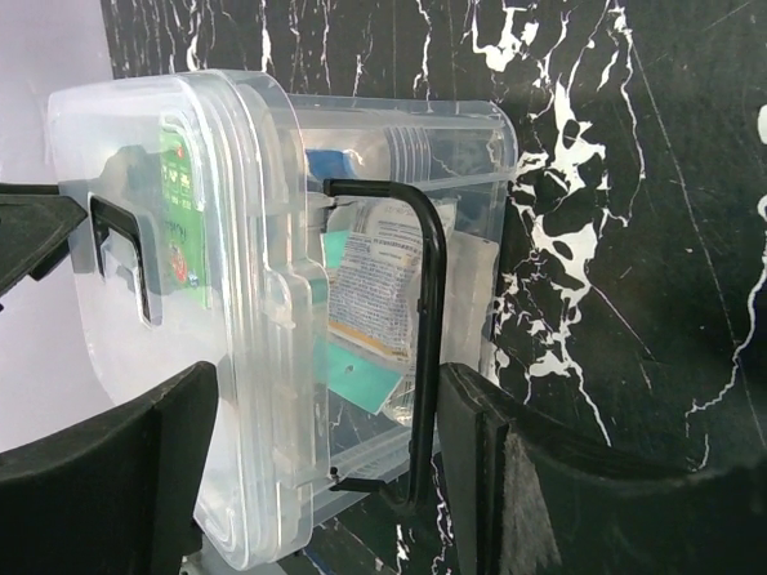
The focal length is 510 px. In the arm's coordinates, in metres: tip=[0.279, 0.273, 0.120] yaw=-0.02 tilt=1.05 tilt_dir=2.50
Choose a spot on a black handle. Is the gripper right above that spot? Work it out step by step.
Black handle: at (433, 267)
Going straight down, the gripper lands at: (327, 371)
Error right in the image ≈ 0.013 m
Error up in the image ≈ 0.030 m
Image right, in the arm's axes = (cos(yaw), sin(yaw)) = (cos(-0.02), sin(-0.02)) = (1.000, -0.020)
Image up, in the arm's axes = (-sin(yaw), cos(yaw)) = (0.020, 1.000)
Move = error right * image right + error up * image up = 0.013 * (1.000, -0.020) + 0.030 * (0.020, 1.000) = (0.014, 0.030) m
Goal = tip + move = (0.279, 0.273) + (0.014, 0.030) = (0.293, 0.303) m
Distance to move = sqrt(0.014^2 + 0.030^2) = 0.033 m
Lined up (within 0.02 m)? 0.033 >= 0.02, so no
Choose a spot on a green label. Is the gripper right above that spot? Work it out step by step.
Green label: at (187, 264)
Going straight down, the gripper lands at: (327, 371)
Error right in the image ≈ -0.038 m
Error up in the image ≈ 0.027 m
Image right, in the arm's axes = (cos(yaw), sin(yaw)) = (cos(-0.02), sin(-0.02)) = (1.000, -0.020)
Image up, in the arm's axes = (-sin(yaw), cos(yaw)) = (0.020, 1.000)
Move = error right * image right + error up * image up = -0.038 * (1.000, -0.020) + 0.027 * (0.020, 1.000) = (-0.037, 0.028) m
Goal = tip + move = (0.279, 0.273) + (-0.037, 0.028) = (0.242, 0.301) m
Distance to move = sqrt((-0.037)^2 + 0.028^2) = 0.046 m
Lined up (within 0.02 m)? 0.046 >= 0.02, so no
